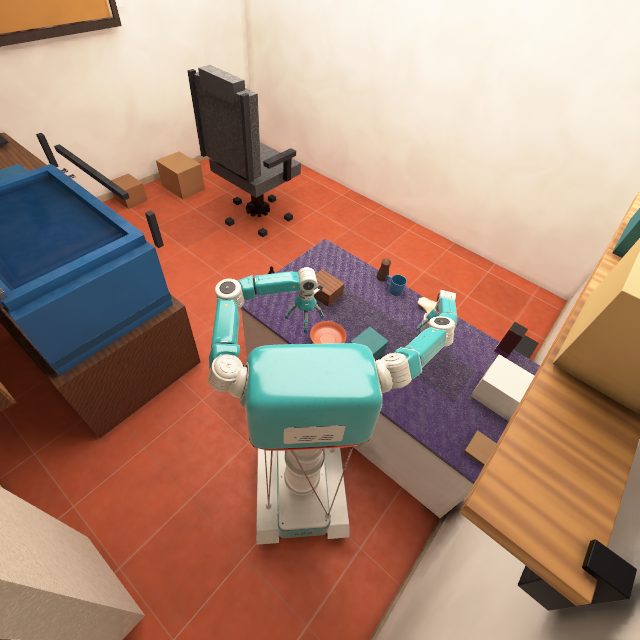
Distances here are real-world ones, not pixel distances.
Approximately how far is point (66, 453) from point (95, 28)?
9.434 feet

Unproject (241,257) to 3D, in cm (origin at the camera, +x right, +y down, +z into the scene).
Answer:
(-64.8, -51.6, 322.6)

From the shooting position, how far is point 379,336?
187.6 centimetres

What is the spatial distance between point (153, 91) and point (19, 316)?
274.4 cm

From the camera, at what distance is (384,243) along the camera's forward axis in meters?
3.49

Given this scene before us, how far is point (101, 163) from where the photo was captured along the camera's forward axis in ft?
11.10

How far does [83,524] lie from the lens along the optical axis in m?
1.90

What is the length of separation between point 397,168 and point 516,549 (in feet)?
11.47

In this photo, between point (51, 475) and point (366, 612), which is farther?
point (51, 475)

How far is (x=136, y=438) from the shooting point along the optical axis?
7.195ft

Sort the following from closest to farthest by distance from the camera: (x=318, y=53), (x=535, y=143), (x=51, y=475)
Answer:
(x=51, y=475) → (x=535, y=143) → (x=318, y=53)

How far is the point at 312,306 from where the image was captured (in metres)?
1.53

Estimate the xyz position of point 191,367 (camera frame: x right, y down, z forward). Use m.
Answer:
(-0.821, 0.303, 2.496)

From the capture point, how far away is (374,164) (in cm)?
366.7

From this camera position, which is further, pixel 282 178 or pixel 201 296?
pixel 282 178

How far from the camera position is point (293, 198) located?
3834 mm

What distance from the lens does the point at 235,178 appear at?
121.17 inches

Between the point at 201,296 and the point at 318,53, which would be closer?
the point at 201,296

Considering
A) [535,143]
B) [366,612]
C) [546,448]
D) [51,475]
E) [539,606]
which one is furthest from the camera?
[535,143]

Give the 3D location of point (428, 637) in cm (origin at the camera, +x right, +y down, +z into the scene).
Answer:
(29.0, 85.0, 104.6)

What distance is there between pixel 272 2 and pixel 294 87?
66.2cm

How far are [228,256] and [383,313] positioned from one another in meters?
1.64

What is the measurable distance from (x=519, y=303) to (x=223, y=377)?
8.952 feet
